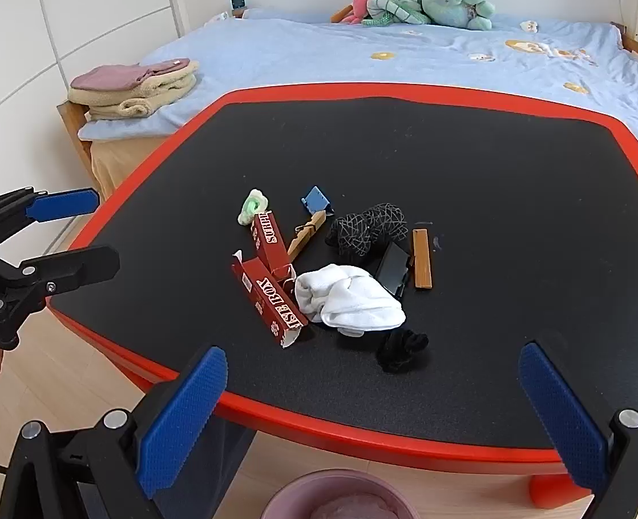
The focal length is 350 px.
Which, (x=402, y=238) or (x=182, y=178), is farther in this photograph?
(x=182, y=178)

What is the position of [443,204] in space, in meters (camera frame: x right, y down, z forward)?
(0.113, -0.050, 0.304)

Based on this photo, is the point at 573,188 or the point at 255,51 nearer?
the point at 573,188

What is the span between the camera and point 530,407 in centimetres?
17.0

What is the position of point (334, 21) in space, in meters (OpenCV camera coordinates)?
(0.033, -1.051, 1.306)

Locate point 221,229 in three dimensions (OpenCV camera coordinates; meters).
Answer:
(-0.096, -0.028, 0.333)

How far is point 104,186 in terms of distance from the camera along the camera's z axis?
100.3cm

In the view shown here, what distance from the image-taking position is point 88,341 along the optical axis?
0.285 metres

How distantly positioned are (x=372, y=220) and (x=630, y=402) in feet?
0.753

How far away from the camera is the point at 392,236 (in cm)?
26.1

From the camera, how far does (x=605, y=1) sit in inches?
31.84

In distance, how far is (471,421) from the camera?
175 mm

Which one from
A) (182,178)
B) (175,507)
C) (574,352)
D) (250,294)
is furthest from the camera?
(182,178)

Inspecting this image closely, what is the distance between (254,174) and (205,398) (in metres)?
0.326

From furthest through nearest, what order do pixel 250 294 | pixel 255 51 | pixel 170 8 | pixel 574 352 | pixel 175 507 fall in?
pixel 170 8 > pixel 255 51 > pixel 175 507 > pixel 250 294 > pixel 574 352

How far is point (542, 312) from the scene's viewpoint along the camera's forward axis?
211mm

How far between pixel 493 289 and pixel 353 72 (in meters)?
0.707

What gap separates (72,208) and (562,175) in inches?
17.98

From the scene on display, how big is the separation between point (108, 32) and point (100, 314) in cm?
167.6

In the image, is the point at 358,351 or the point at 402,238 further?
the point at 402,238

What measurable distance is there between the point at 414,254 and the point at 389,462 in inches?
6.16

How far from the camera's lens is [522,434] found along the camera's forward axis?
0.527ft

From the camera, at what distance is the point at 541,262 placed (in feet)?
0.784
